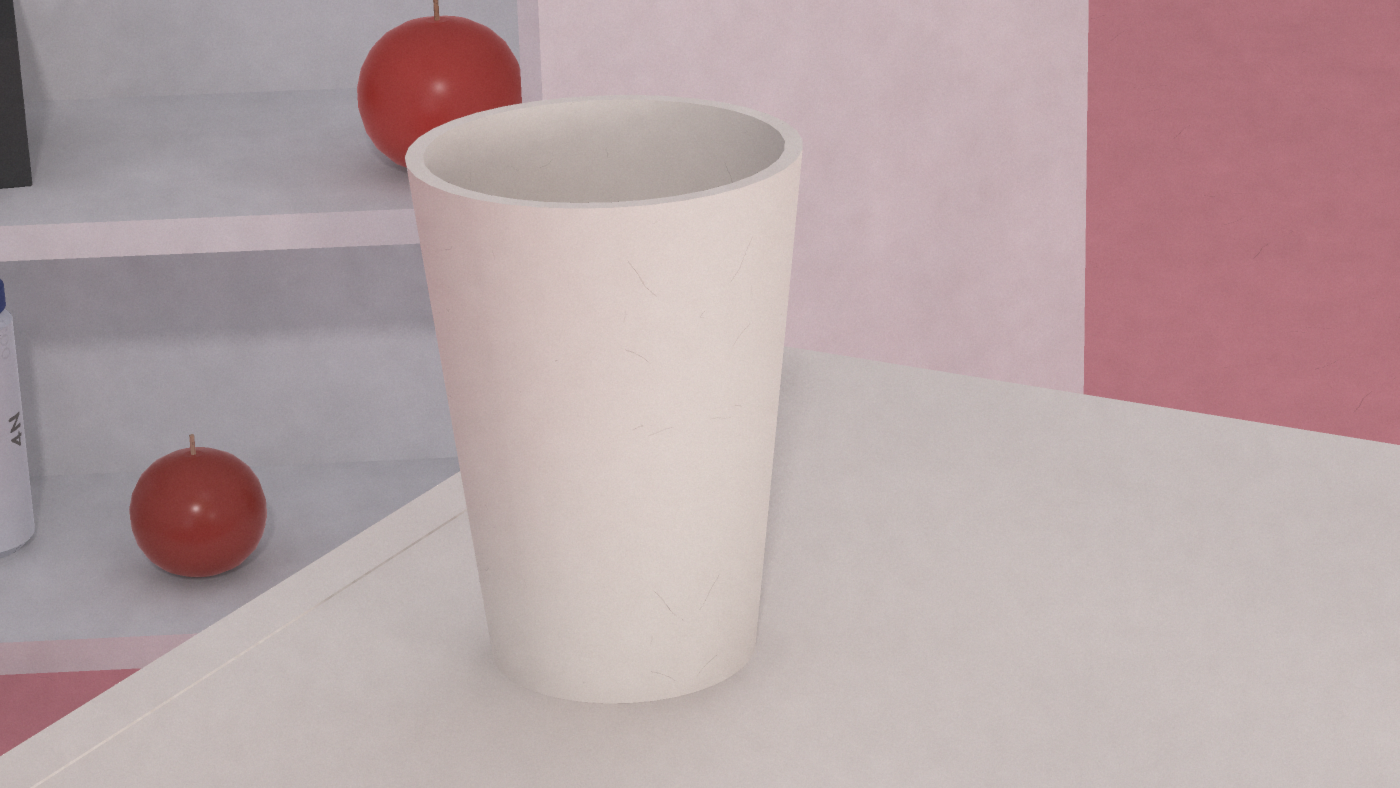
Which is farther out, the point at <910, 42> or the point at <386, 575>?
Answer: The point at <910, 42> is more distant.
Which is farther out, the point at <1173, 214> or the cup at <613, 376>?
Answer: The point at <1173, 214> is more distant.
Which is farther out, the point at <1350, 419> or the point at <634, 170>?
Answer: The point at <1350, 419> is more distant.
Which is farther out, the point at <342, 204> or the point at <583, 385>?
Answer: The point at <342, 204> is more distant.
